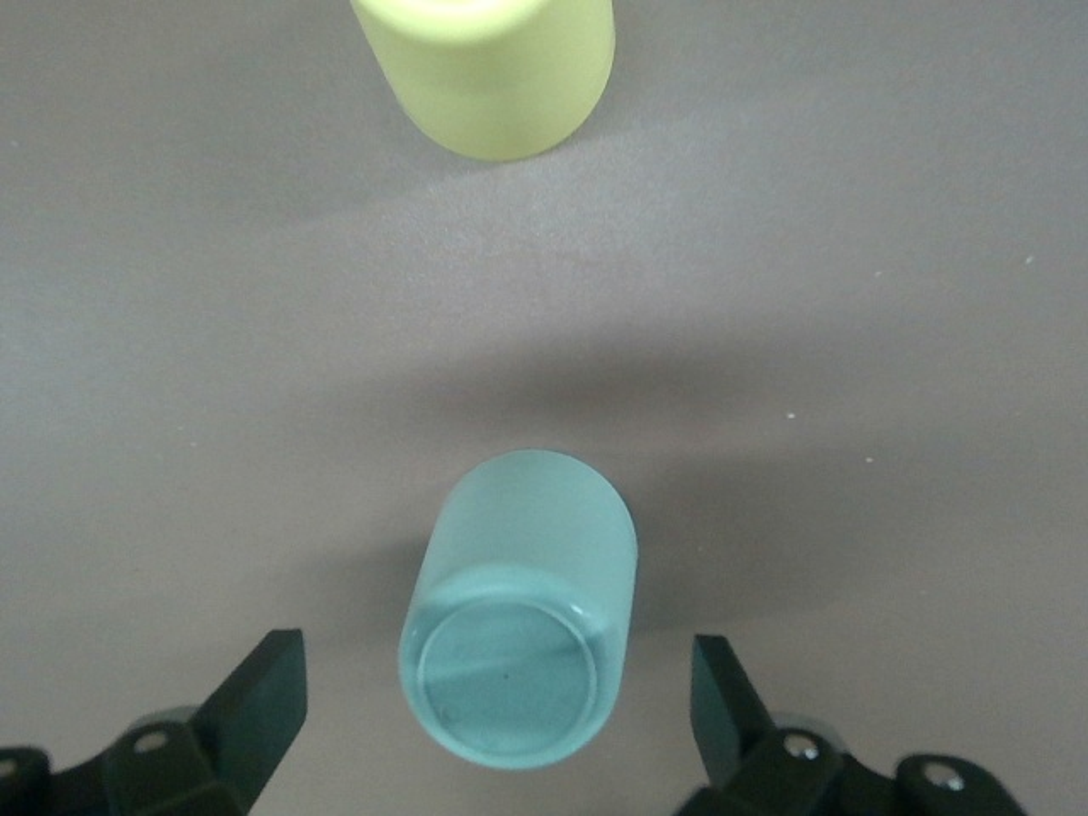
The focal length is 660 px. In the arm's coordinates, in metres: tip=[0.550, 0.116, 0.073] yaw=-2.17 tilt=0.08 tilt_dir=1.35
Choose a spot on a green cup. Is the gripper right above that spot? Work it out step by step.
Green cup: pixel (519, 612)
Going straight down, the gripper lands at: (504, 650)
Error right in the picture ≈ 0.005 m
Error up in the picture ≈ 0.013 m
Picture right, in the arm's axes = (cos(yaw), sin(yaw)) = (cos(-2.17), sin(-2.17)) = (-0.564, -0.826)
Picture up, in the arm's axes = (-sin(yaw), cos(yaw)) = (0.826, -0.564)
Move = error right × picture right + error up × picture up = 0.005 × (-0.564, -0.826) + 0.013 × (0.826, -0.564) = (0.008, -0.011) m
Target = tip + move = (0.550, 0.116) + (0.008, -0.011) = (0.558, 0.105) m
Distance to move = √(0.008² + (-0.011)²) = 0.014 m
Lined up (within 0.02 m)? 0.014 < 0.02, so yes
